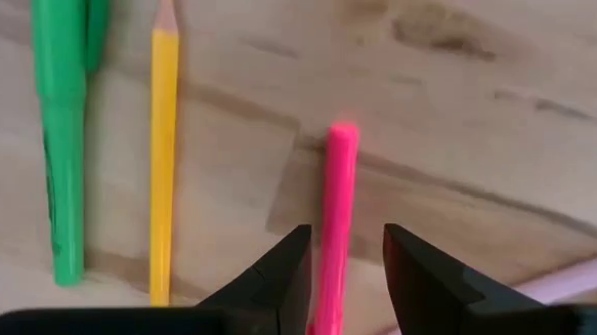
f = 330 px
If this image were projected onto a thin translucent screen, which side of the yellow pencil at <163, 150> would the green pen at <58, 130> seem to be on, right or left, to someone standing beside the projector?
left

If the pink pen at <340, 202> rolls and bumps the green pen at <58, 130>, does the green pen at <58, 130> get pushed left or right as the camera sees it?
left

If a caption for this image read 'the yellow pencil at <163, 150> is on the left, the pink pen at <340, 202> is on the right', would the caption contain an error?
no

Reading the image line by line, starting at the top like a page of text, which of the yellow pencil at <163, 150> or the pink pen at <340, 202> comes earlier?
the yellow pencil

